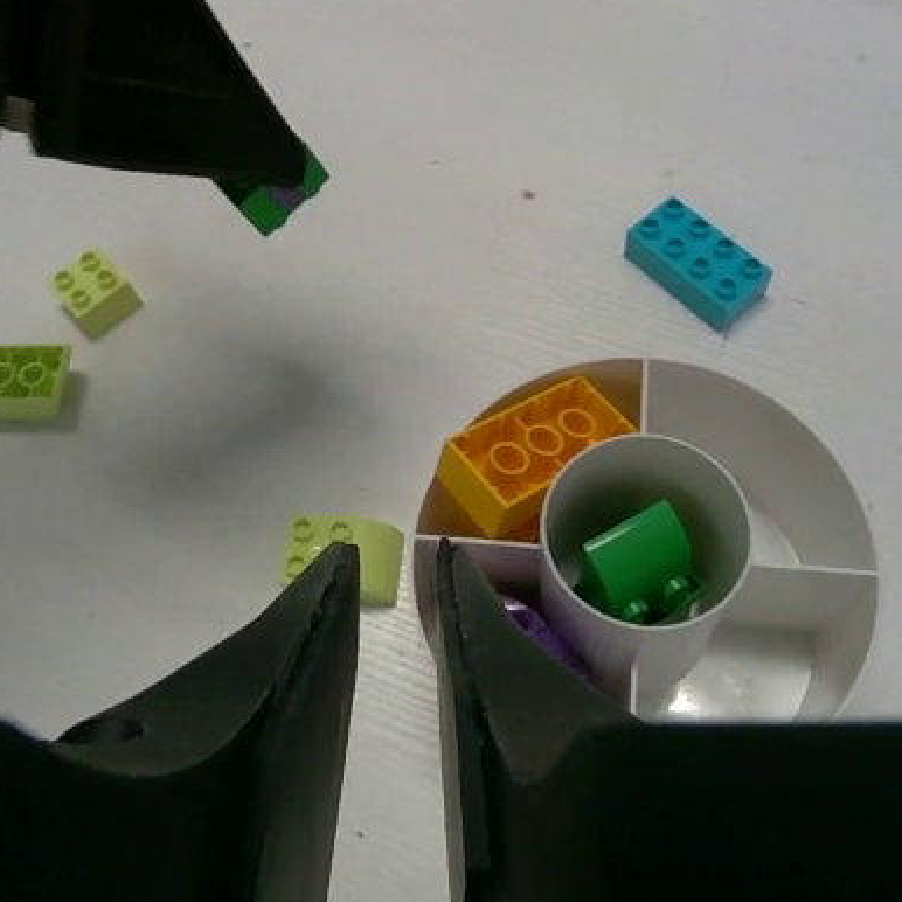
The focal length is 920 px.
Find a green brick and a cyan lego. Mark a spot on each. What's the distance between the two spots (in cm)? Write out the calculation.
Green brick: pixel (17, 382), depth ≈ 44.1 cm
Cyan lego: pixel (676, 246), depth ≈ 43.0 cm
Offset in the image plane ≈ 32.2 cm
Depth offset = 44.1 − 43.0 = 1.1 cm
Total distance = √(offset in the image plane² + depth offset²) = √(32.2² + 1.1²) = 32.2 cm
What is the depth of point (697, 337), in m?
0.431
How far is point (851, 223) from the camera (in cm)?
44.8
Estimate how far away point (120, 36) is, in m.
0.249
